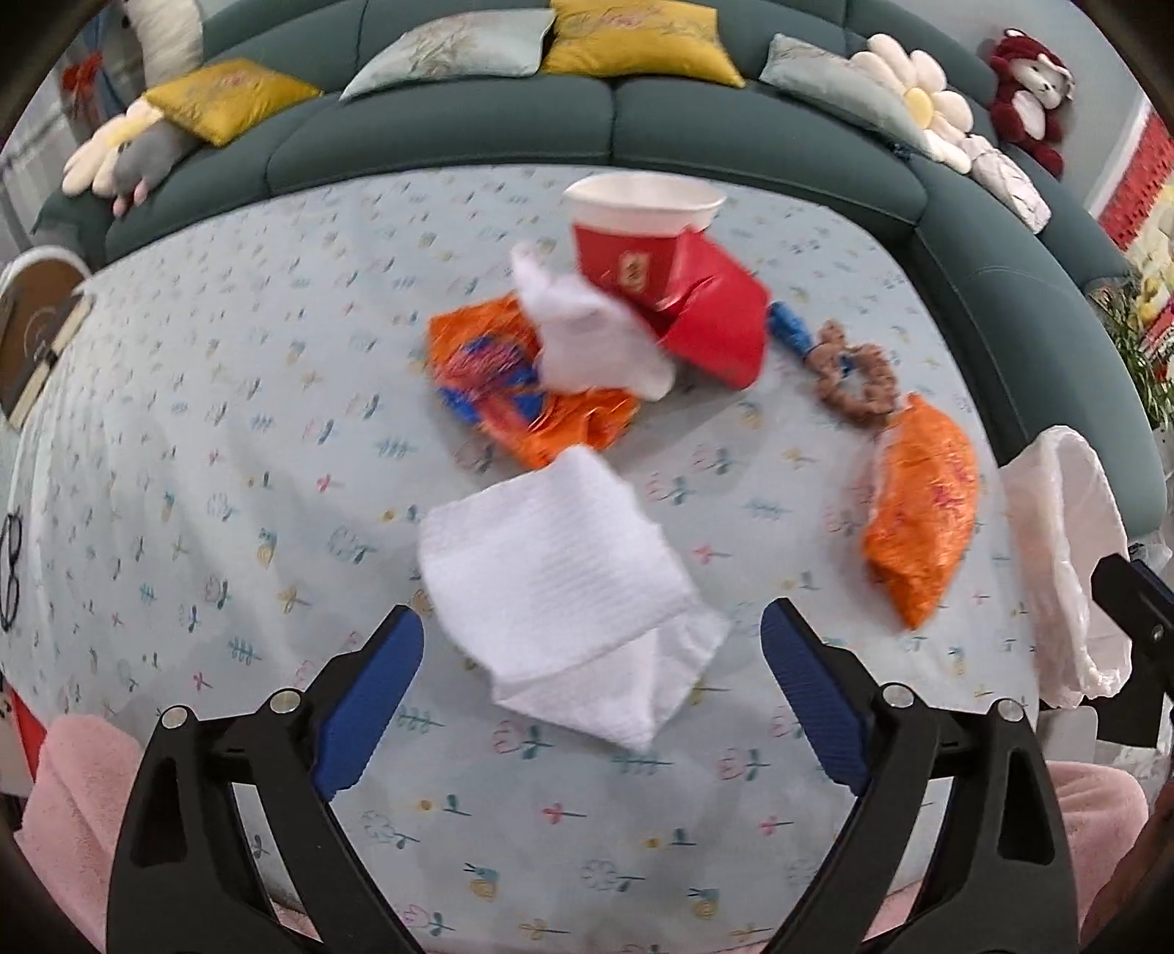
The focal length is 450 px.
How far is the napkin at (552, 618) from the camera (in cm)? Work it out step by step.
Real span ≈ 7.8 cm
Edge pixels: (484, 668), (665, 538)
Apparent span = sqrt((665 - 484)^2 + (668 - 538)^2) = 223 px
Depth = focal length * real span / apparent span = 450 * 7.8 / 223 = 15.7 cm
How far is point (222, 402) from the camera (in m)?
0.227
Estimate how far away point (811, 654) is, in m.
0.085
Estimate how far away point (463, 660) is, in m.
0.176
